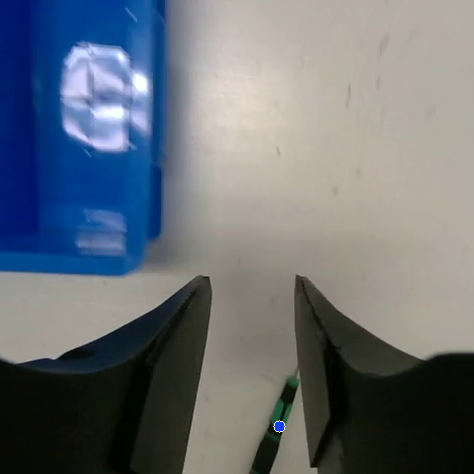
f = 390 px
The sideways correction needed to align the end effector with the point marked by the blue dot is 16 mm to the right.
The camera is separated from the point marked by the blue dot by 314 mm.
